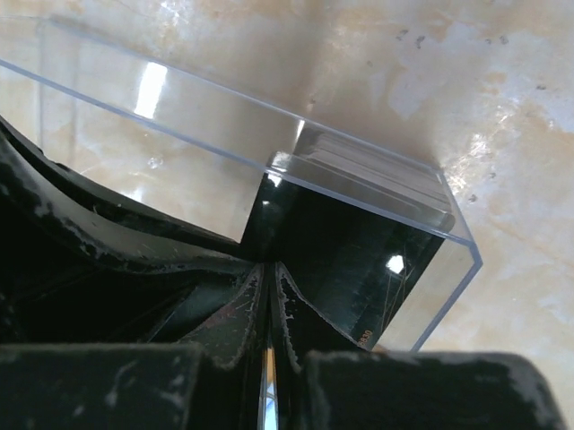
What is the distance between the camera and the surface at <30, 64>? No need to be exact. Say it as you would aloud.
one hundred eighty millimetres
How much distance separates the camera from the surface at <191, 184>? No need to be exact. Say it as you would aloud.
one hundred eighty-nine millimetres
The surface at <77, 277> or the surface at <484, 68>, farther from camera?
the surface at <484, 68>
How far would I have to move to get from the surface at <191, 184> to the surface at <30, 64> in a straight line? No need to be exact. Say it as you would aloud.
ninety-four millimetres
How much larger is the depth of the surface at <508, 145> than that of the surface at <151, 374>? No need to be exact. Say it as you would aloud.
one hundred nineteen millimetres
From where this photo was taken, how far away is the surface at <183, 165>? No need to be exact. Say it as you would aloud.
one hundred eighty-six millimetres
